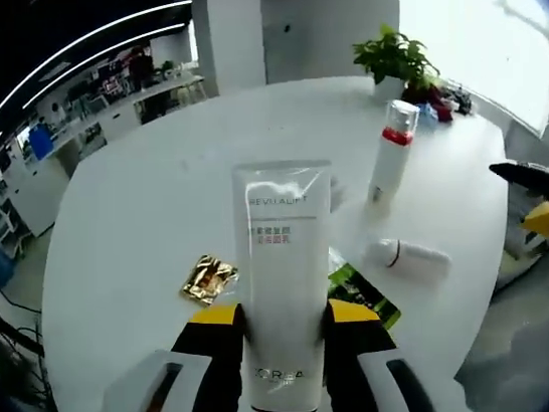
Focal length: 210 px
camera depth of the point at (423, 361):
0.140 metres
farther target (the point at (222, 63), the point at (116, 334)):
The point at (222, 63)
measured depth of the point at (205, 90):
2.530 metres
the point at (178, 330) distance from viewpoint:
0.198 metres
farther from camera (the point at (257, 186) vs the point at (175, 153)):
The point at (175, 153)
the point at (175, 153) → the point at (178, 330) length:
0.453 metres
